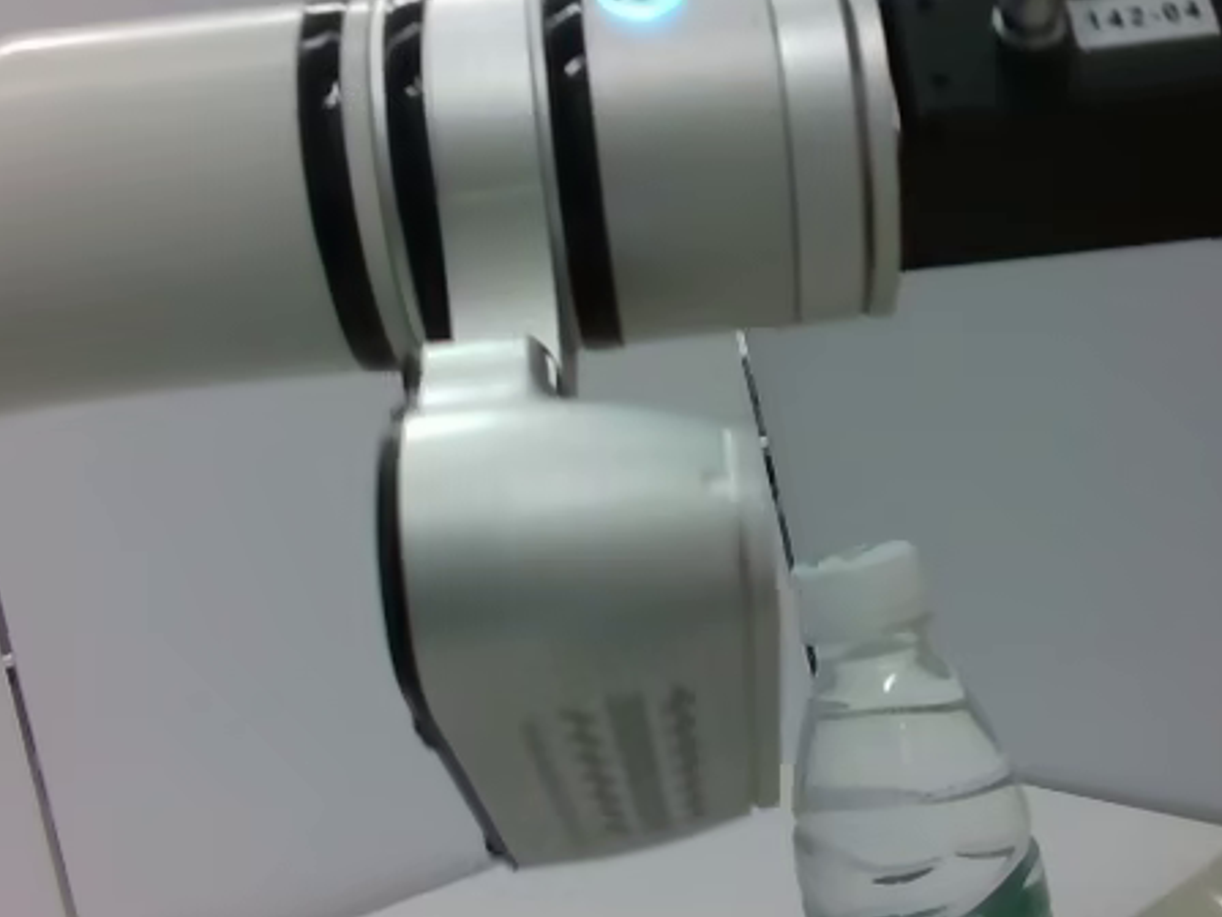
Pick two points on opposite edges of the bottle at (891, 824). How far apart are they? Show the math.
Physical size ~ 5.7 cm
Edges: (793, 844), (1023, 798)
Size in pixels = sqrt((1023 - 793)**2 + (844 - 798)**2) = 235 px
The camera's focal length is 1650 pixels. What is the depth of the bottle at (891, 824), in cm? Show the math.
Distance = focal length * physical size / size in pixels = 1650 * 5.7 / 235 = 40.0 cm
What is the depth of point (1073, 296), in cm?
69.7
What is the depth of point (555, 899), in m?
0.777
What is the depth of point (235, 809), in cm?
80.7
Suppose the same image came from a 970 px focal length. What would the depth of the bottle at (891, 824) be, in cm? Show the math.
Distance = focal length * physical size / size in pixels = 970 * 5.7 / 235 = 23.5 cm
